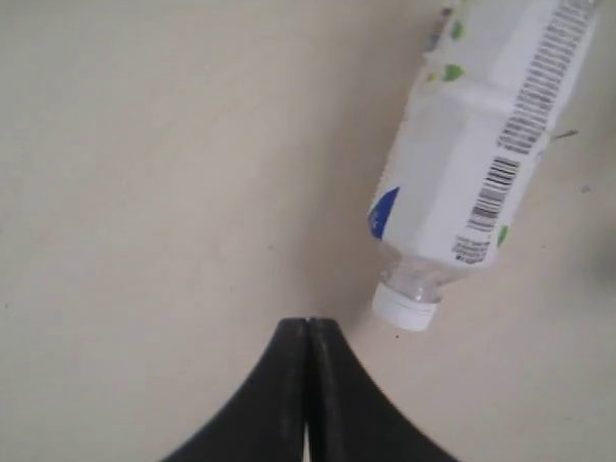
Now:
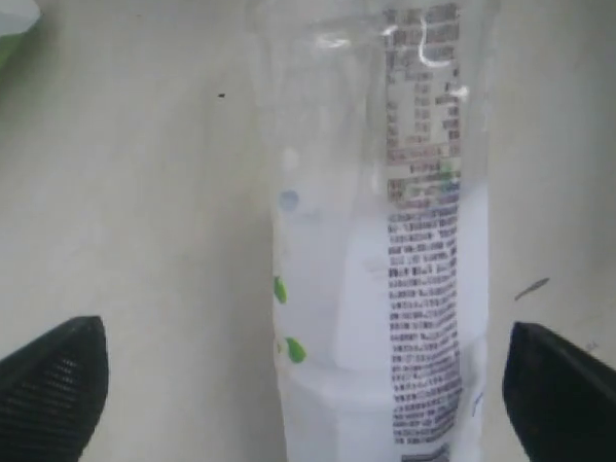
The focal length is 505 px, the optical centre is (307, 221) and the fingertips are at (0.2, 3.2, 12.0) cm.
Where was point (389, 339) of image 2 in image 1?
[527, 70]
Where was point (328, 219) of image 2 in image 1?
out of view
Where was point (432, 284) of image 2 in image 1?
[566, 45]
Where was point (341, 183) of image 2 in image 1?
out of view
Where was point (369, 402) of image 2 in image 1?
[496, 110]
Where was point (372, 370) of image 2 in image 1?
[508, 88]
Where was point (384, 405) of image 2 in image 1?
[504, 114]
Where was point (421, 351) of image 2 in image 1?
[541, 85]
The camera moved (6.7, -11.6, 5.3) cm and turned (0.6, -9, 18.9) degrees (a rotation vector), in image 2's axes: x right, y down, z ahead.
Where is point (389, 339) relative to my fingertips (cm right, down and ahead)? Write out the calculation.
Same point in image 1: (527, 70)
Lens distortion: small
Corrected for the turn = (527, 70) rotated by (-0.6, 9, -18.9) degrees = (559, -17)
Disparity in y = -17 - 339 = -356 px
Pixels from centre = -17 - 221 = -238 px
Depth = (focal length × move down - pixels from centre × move ahead) / disparity = (505 × (-11.6) - (-238) × 5.3) / (-356) = (-5858 - (-1261.4)) / (-356) = -4596.6 / (-356) = 12.9 cm
Right of the camera = (x - centre x) × depth / focal length = (389 - 307) × 12.9 / 505 = 2.1 cm
Down from the camera = (y - centre y) × depth / focal length = (339 - 221) × 12.9 / 505 = 3.0 cm
Offset = (right, down, depth) - fingertips = (2.1, 3.0, 12.9) - (0.2, 3.2, 12.0) = (1.9, -0.2, 0.9) cm
Is that point where the fingertips would close? maybe
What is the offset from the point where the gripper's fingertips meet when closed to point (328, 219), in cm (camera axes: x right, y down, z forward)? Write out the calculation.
Same point in image 1: out of view, so can't triangulate
Depth by eye ≈ 11.7 cm
Right of the camera = (x - centre x) × depth / focal length = (328 - 307) × 11.7 / 505 = 0.5 cm
Down from the camera = (y - centre y) × depth / focal length = (219 - 221) × 11.7 / 505 = 0.0 cm
Offset = (right, down, depth) - fingertips = (0.5, 0.0, 11.7) - (0.2, 3.2, 12.0) = (0.3, -3.2, -0.3) cm
Is that point where the fingertips would close? no
